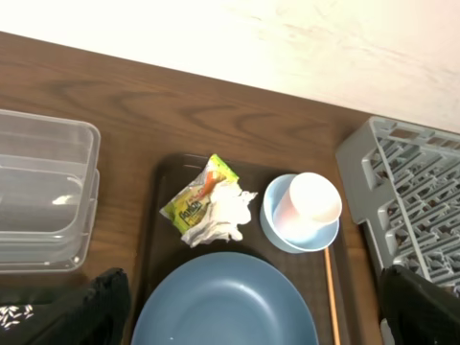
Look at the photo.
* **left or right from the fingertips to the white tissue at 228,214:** left
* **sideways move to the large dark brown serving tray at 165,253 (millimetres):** 110 to the left
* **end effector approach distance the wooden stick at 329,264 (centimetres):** 28.5
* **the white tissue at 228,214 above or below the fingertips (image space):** above
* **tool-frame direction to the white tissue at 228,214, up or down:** down
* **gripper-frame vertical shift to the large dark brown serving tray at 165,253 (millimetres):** 189 down
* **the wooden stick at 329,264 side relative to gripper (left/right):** right
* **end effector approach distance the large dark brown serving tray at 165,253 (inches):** 9.2
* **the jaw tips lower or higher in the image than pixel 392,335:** higher
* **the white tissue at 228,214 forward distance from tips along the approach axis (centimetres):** 28.5
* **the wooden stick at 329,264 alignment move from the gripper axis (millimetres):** 112 to the right, 252 down
